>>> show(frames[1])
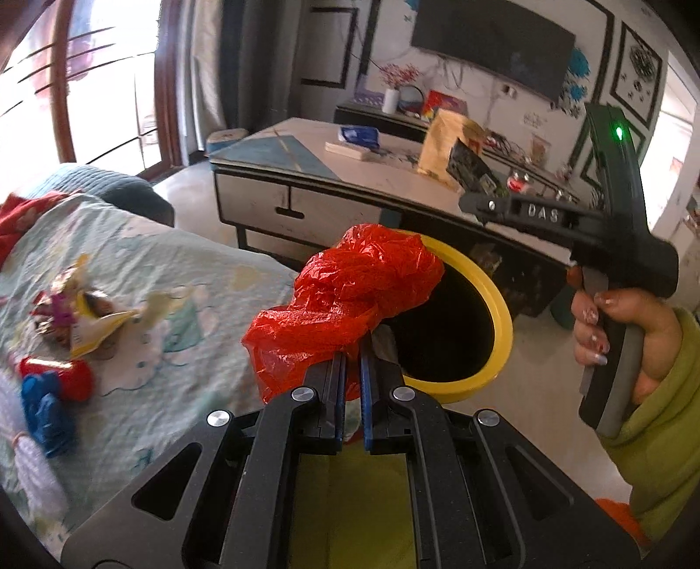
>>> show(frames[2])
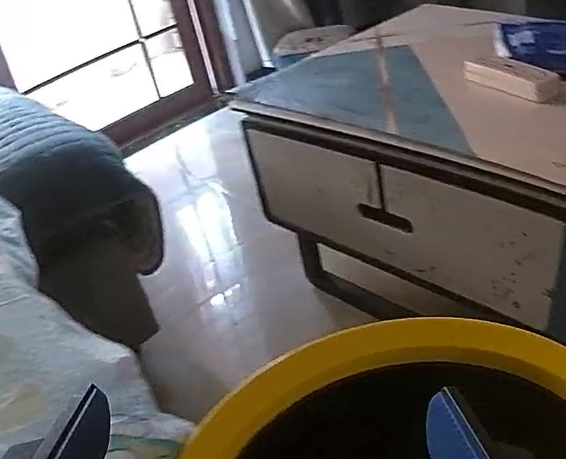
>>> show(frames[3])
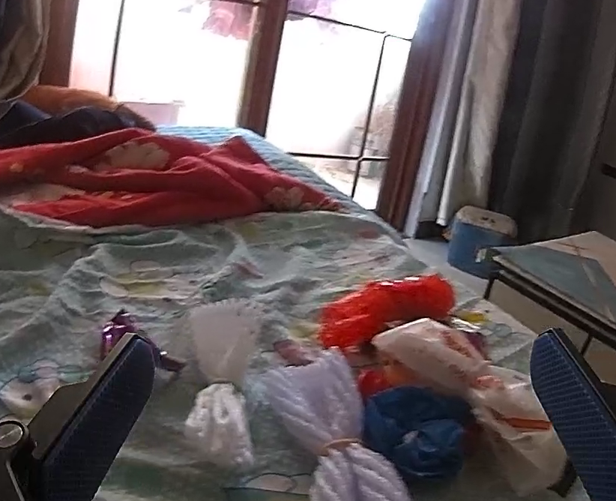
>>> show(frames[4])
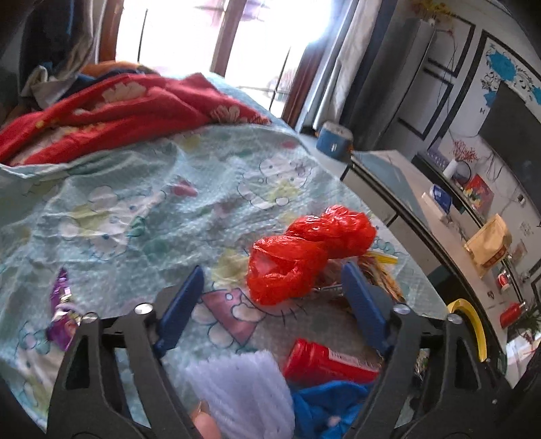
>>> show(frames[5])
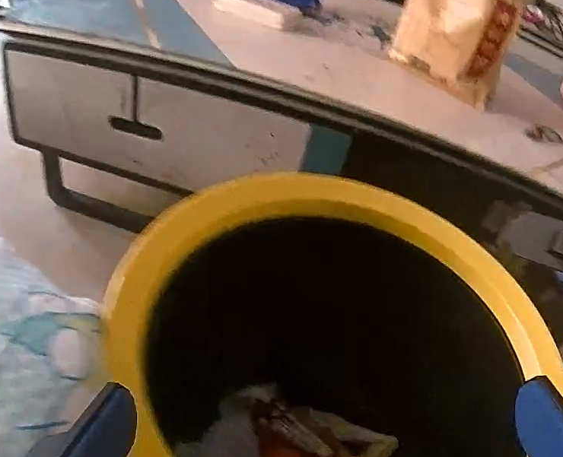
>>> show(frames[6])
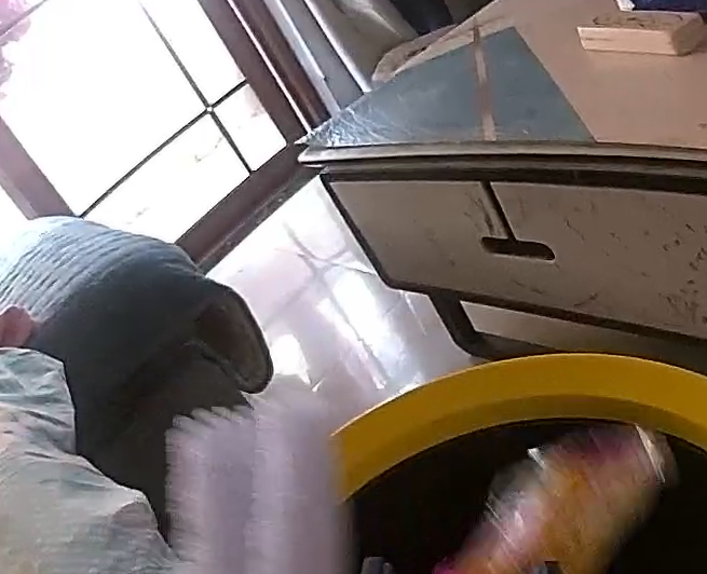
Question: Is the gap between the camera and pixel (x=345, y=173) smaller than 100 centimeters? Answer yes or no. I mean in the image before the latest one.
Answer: yes

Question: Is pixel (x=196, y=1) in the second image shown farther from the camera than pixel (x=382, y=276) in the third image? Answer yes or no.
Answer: yes

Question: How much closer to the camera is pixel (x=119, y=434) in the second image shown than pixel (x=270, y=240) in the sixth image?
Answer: 174.8 centimeters

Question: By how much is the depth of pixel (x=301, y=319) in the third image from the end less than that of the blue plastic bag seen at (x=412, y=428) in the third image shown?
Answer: 12.1 centimeters

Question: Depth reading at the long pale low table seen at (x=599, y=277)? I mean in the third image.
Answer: 105.3 centimeters

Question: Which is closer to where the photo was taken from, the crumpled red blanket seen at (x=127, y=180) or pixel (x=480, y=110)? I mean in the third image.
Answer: the crumpled red blanket seen at (x=127, y=180)

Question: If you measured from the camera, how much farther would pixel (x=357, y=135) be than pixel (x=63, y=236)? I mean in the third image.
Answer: 170.6 centimeters

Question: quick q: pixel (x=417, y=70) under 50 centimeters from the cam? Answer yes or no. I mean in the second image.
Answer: no

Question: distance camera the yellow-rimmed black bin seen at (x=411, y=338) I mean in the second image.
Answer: 31.0 centimeters

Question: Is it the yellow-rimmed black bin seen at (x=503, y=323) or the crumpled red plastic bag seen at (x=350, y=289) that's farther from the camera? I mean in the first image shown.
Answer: the yellow-rimmed black bin

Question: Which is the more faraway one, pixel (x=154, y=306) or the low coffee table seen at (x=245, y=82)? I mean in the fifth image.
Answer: the low coffee table seen at (x=245, y=82)

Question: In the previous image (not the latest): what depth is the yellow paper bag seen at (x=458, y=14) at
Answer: 65.6 centimeters

